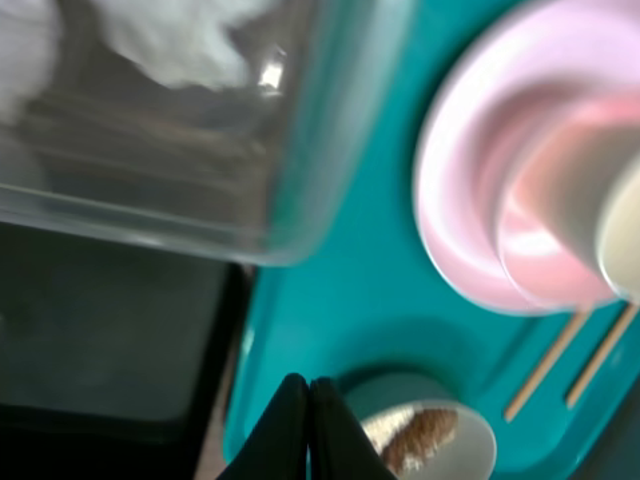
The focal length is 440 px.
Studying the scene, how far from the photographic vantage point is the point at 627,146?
7.22 inches

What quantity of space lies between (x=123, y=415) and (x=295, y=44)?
0.258m

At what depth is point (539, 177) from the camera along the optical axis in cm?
21.7

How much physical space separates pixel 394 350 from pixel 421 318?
3.0cm

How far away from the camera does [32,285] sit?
242mm

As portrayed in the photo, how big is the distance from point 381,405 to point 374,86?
0.199 metres

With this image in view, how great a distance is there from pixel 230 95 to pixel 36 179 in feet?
0.361

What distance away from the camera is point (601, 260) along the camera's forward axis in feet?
0.609

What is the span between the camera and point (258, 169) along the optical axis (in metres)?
0.237

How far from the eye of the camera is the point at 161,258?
24.9 centimetres

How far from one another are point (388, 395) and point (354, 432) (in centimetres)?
24.1

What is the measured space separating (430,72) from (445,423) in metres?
0.230

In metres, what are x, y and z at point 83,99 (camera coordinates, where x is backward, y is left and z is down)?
(-0.209, 0.116, -0.069)

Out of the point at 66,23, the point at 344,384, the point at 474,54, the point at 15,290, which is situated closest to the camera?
the point at 66,23

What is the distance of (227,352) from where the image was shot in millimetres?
282

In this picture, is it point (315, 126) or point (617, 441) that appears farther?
point (617, 441)

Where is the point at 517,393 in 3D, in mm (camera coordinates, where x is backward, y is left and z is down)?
(-343, -156, 121)

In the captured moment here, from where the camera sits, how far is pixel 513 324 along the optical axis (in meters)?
0.313

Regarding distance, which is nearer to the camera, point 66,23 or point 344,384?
point 66,23

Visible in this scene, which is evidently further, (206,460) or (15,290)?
(206,460)

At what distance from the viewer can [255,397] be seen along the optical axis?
300 millimetres

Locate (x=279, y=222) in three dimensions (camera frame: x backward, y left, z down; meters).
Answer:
(-0.251, 0.023, -0.010)

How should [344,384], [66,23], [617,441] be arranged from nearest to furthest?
[66,23], [344,384], [617,441]
